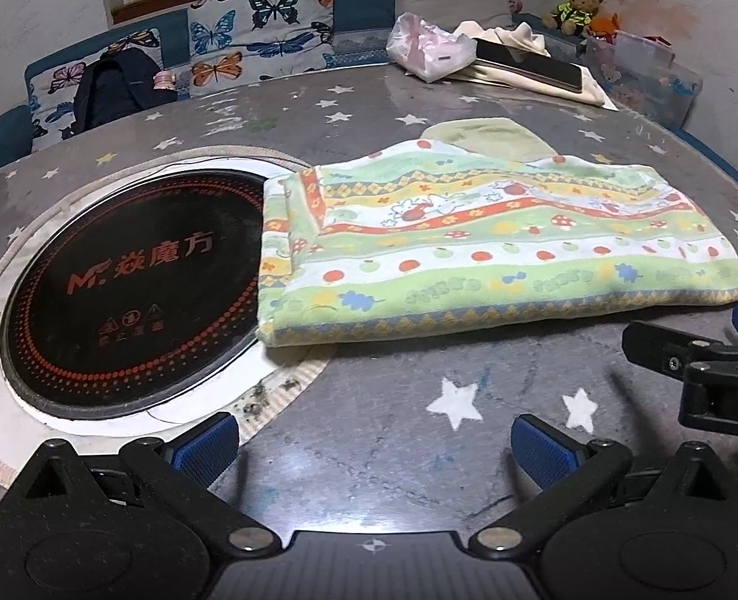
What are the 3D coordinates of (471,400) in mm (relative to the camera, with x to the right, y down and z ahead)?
(45, 44, 181)

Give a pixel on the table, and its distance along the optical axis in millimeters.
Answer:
(374, 100), 436 millimeters

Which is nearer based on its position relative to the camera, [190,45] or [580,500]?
[580,500]

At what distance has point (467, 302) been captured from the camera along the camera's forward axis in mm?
187

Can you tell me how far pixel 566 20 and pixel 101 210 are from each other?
6.649ft

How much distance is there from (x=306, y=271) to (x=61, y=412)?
0.155 metres

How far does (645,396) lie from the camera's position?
0.577 feet

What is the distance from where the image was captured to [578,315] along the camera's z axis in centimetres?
19.8

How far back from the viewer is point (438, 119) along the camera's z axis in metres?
0.395

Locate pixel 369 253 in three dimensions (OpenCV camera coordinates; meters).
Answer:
(0.000, -0.023, 0.210)

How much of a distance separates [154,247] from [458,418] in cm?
22.8

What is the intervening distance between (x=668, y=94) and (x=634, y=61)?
0.562ft

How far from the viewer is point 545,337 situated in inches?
8.05

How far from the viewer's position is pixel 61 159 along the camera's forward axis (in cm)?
40.0

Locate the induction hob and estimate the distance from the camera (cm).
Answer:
[132,289], 24.2 cm

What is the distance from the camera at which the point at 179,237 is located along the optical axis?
0.276m

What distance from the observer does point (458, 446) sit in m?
0.166

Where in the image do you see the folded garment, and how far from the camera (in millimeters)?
(493, 255), 199 millimeters

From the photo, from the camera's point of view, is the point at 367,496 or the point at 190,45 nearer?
the point at 367,496

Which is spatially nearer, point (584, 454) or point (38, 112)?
point (584, 454)
